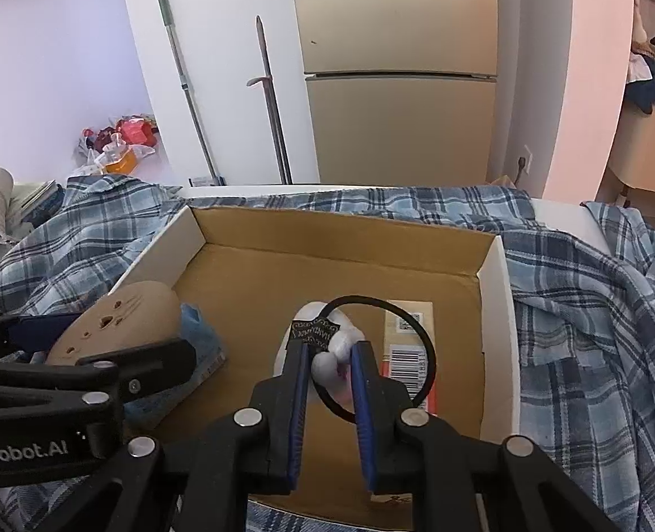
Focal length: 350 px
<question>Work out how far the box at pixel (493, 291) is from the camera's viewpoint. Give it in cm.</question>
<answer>20.1</answer>
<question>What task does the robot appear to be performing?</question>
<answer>The robot appears to be placing an item with a black loop into an open cardboard box or lifting it out.</answer>
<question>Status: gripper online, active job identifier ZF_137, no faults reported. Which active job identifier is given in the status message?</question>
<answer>The active job identifier is ZF_137.</answer>
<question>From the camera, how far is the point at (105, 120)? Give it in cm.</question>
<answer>242.5</answer>
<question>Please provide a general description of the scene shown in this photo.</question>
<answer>A black robotic gripper holds a black loop with a tag attached, along with a small white object, above an open cardboard box. The box rests on a blue plaid cloth, and part of another robotic arm is visible on the left beside a tan object with small holes. In the background are a beige two-door appliance resembling a refrigerator, pale walls and a plastic bag with colourful contents.</answer>
